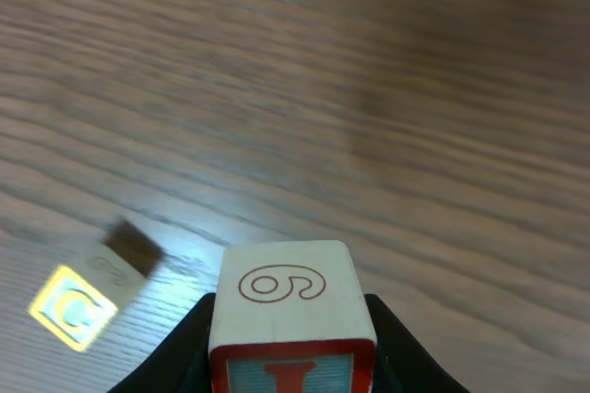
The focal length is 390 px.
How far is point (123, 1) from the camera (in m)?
0.175
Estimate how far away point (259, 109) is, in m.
0.177
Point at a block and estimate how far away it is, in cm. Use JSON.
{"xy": [293, 337], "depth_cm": 7.0}
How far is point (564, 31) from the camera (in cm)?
16.2
